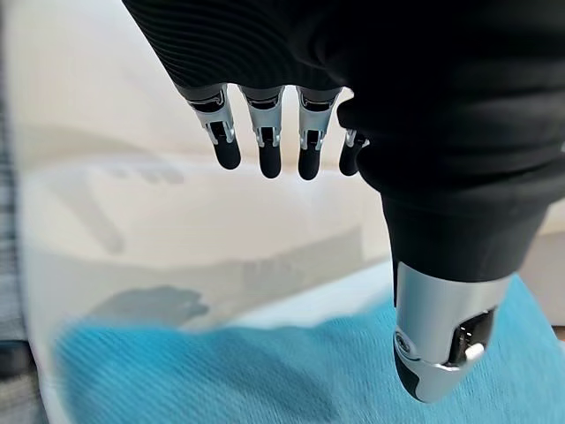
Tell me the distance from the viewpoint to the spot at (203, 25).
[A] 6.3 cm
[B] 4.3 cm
A
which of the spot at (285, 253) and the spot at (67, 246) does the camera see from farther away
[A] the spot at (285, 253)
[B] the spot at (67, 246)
A
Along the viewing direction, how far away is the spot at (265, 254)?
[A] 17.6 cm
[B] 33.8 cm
B
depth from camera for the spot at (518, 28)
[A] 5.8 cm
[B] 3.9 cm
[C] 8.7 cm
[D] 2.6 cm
B
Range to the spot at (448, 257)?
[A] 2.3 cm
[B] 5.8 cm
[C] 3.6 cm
B
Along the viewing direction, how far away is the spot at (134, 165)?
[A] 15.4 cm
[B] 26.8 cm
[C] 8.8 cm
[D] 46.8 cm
B
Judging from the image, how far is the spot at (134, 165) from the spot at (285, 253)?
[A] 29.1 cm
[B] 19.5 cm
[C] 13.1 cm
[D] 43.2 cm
B
